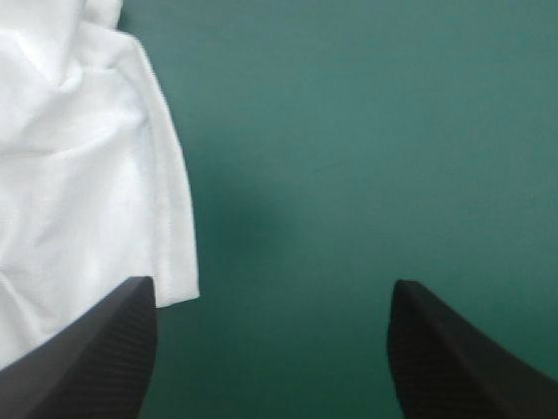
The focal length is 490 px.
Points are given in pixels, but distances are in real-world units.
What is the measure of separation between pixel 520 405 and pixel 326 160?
18.6 centimetres

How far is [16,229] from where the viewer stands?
0.739 ft

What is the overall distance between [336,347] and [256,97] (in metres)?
0.133

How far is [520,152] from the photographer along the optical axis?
26.6cm

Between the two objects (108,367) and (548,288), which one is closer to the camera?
(108,367)

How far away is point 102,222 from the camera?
0.761 ft

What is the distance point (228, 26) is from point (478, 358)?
20.0cm

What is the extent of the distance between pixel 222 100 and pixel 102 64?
0.058 meters

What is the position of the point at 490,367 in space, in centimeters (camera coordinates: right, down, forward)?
(3.5, 2.6, 8.4)

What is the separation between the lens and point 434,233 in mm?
261

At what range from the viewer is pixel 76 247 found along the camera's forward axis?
23.1 cm

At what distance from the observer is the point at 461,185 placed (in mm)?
262

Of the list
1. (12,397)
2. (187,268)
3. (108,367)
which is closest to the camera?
(12,397)

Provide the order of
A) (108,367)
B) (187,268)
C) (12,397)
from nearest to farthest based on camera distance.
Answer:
(12,397), (108,367), (187,268)

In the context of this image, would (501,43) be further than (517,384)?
Yes

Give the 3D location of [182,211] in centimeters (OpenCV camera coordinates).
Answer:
(-4.7, 0.1, 23.6)

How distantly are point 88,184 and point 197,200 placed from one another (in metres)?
0.051

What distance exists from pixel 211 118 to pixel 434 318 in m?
0.168

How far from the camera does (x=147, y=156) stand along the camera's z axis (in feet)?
0.764

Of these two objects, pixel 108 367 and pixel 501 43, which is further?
pixel 501 43

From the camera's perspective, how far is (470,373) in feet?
0.269

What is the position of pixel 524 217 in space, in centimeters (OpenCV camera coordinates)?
(13.1, 0.4, 26.8)

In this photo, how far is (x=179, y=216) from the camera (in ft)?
0.774
